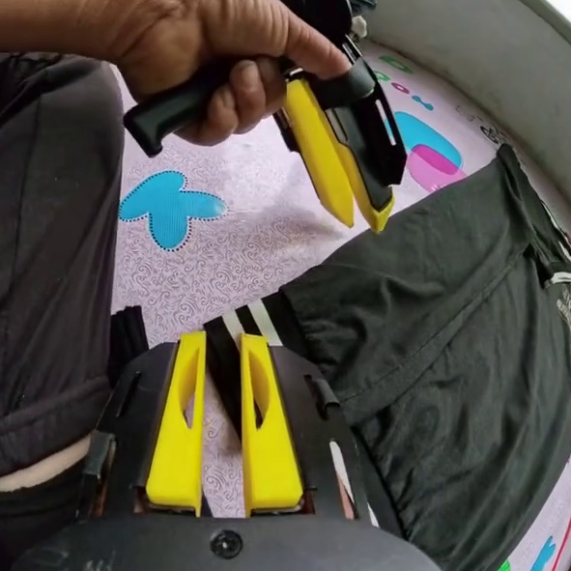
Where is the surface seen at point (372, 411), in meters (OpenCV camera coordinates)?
(0.068, 0.088, 0.185)

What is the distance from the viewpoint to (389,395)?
192mm

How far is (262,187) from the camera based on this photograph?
0.932 feet

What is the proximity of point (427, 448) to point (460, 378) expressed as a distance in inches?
2.81

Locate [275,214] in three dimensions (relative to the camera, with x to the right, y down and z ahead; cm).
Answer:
(-0.8, -7.1, 26.9)

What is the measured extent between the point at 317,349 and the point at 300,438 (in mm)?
128

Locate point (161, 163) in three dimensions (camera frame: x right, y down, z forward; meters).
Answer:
(-0.130, -0.142, 0.272)

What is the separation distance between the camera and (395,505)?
0.540 ft

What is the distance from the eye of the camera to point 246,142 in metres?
0.32

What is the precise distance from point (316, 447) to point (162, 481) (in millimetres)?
42

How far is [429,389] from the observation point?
0.21m

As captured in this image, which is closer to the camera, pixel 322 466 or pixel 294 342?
pixel 322 466

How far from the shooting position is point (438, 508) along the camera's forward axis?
0.551 ft

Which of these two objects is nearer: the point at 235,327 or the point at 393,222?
the point at 235,327

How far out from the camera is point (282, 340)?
0.20m

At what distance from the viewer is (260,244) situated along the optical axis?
249 millimetres

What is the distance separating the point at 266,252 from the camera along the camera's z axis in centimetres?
24.7

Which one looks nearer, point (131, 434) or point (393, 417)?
point (131, 434)

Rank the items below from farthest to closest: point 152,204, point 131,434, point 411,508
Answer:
point 152,204 > point 411,508 > point 131,434

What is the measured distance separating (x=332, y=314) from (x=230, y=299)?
3.24 inches

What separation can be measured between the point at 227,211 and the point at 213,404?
17.8 cm

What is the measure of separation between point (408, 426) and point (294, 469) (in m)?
0.17

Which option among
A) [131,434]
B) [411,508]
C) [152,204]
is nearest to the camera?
[131,434]
